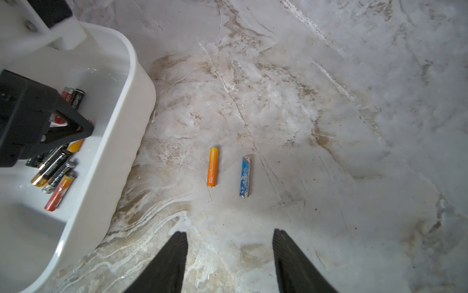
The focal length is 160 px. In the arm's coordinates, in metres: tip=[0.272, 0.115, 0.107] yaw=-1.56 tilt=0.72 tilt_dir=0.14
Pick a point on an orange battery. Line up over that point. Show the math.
Orange battery: pixel (213, 167)
Going straight down, the gripper lands at: (240, 215)
Error right in the picture ≈ -0.031 m
Error up in the picture ≈ 0.049 m
Picture right, in the arm's axes = (cos(yaw), sin(yaw)) = (cos(-1.56), sin(-1.56)) = (0.011, -1.000)
Picture up, in the arm's axes = (-sin(yaw), cos(yaw)) = (1.000, 0.011)
Move = error right × picture right + error up × picture up = -0.031 × (0.011, -1.000) + 0.049 × (1.000, 0.011) = (0.049, 0.032) m
New position = tip + move = (0.272, 0.115) + (0.049, 0.032) = (0.321, 0.147) m
Length of the move = √(0.049² + 0.032²) = 0.059 m
Already lined up (within 0.02 m)? 0.059 ≥ 0.02, so no
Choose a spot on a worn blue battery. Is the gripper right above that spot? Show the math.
Worn blue battery: pixel (245, 176)
Going straight down, the gripper lands at: (240, 215)
Error right in the picture ≈ 0.005 m
Error up in the picture ≈ 0.040 m
Picture right, in the arm's axes = (cos(yaw), sin(yaw)) = (cos(-1.56), sin(-1.56)) = (0.011, -1.000)
Picture up, in the arm's axes = (-sin(yaw), cos(yaw)) = (1.000, 0.011)
Move = error right × picture right + error up × picture up = 0.005 × (0.011, -1.000) + 0.040 × (1.000, 0.011) = (0.040, -0.005) m
New position = tip + move = (0.272, 0.115) + (0.040, -0.005) = (0.312, 0.110) m
Length of the move = √(0.040² + (-0.005)²) = 0.040 m
Lined up (within 0.02 m)? 0.040 ≥ 0.02, so no
